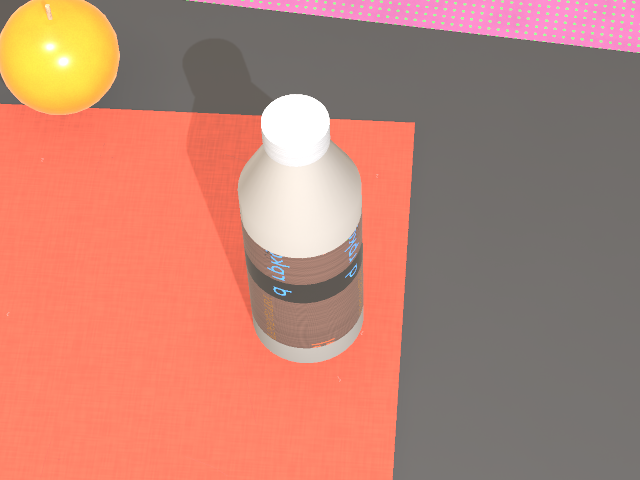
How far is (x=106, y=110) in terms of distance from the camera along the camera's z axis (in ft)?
3.25

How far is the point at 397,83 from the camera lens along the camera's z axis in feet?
3.27

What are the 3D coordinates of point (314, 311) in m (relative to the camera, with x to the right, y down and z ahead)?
(-0.003, 0.034, 0.857)

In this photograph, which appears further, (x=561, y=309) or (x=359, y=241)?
(x=561, y=309)

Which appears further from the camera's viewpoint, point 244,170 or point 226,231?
point 226,231

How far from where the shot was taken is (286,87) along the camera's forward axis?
1.00 metres

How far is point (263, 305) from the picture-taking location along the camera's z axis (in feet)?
2.85

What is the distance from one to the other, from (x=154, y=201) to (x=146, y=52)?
0.344ft

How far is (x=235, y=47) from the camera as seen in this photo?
3.329 feet

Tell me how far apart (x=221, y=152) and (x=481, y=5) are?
127.5cm

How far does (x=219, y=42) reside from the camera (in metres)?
1.02

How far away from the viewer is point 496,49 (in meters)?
1.01

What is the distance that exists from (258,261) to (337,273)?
1.47 inches

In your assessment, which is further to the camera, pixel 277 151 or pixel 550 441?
pixel 550 441

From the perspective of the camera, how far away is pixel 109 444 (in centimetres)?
87.6

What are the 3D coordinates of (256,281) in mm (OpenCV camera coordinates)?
(-30, 20, 854)
